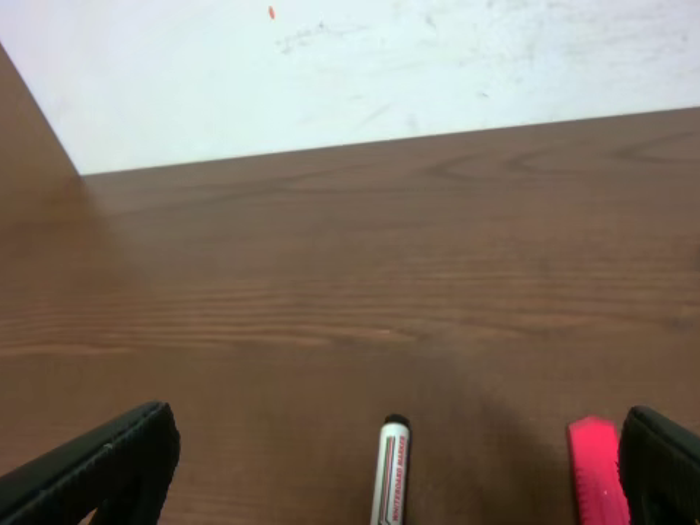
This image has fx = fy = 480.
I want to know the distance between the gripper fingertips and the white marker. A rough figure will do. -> roughly 17 cm
